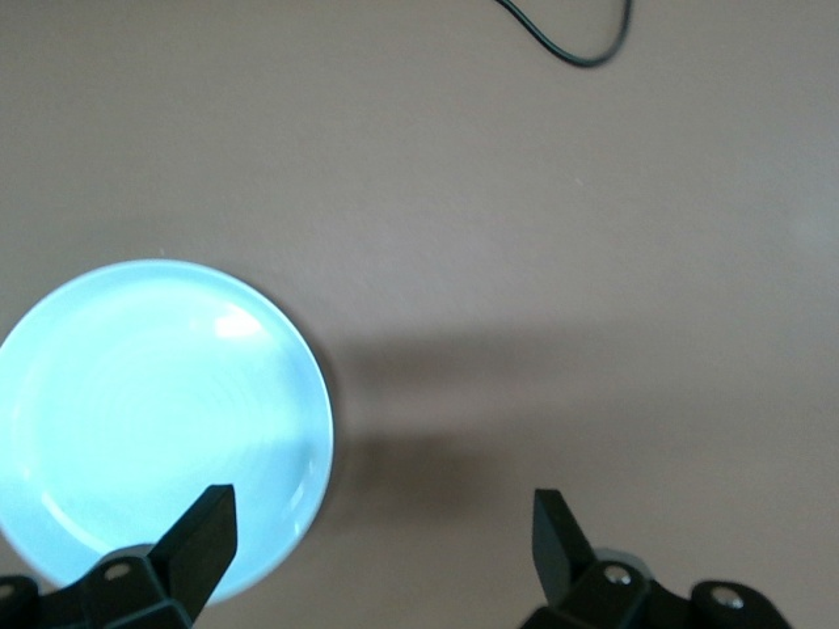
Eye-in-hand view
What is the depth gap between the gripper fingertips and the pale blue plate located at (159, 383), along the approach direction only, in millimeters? 119
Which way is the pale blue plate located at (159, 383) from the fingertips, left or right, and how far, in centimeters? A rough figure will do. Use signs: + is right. -13
